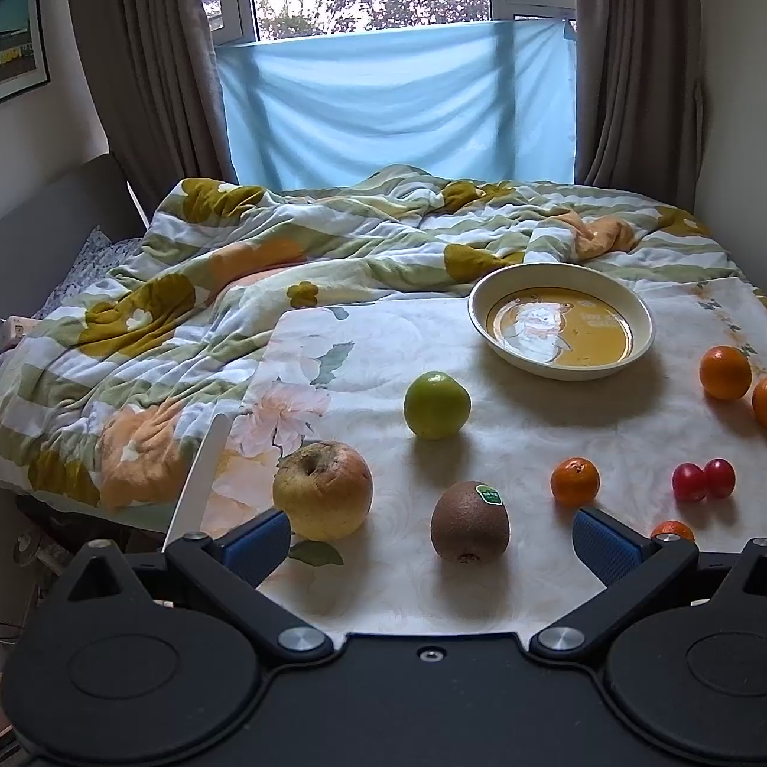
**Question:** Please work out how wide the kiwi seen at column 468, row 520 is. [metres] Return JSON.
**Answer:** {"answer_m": 0.050}

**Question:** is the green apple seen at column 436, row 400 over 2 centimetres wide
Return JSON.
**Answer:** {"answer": true}

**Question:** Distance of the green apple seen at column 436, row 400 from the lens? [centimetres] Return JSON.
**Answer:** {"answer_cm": 34.0}

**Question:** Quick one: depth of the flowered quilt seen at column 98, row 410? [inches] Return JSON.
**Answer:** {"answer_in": 26.9}

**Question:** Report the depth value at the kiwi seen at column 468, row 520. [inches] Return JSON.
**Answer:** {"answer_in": 10.7}

